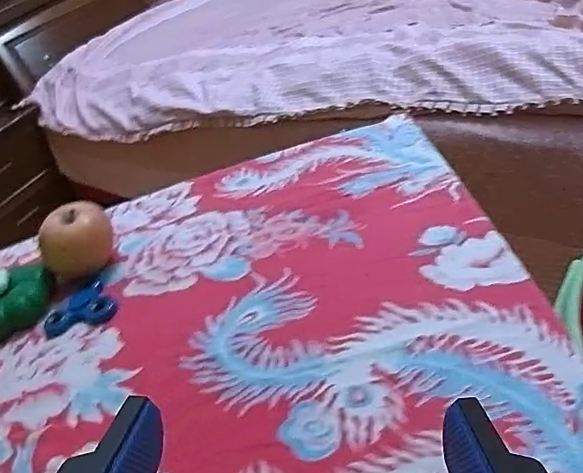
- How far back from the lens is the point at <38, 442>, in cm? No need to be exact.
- about 31 centimetres
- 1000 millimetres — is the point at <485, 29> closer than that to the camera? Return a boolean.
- true
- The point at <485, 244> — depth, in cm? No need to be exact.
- about 34 centimetres
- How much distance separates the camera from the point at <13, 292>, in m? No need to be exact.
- about 0.44 metres
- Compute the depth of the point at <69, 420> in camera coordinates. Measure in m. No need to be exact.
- about 0.32 metres
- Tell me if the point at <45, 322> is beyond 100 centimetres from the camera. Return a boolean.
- false
